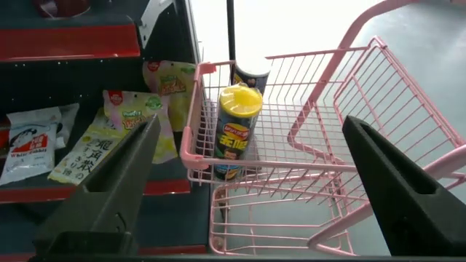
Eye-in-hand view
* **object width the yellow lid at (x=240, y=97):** 6.7 cm
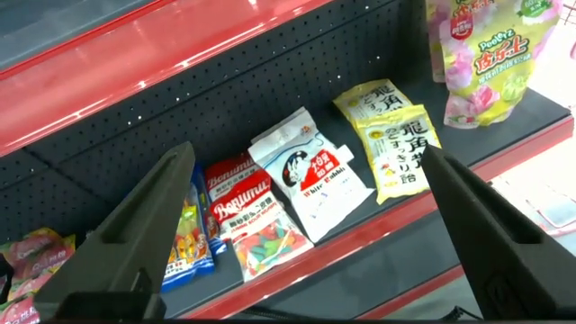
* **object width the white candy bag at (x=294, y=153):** 12.3 cm
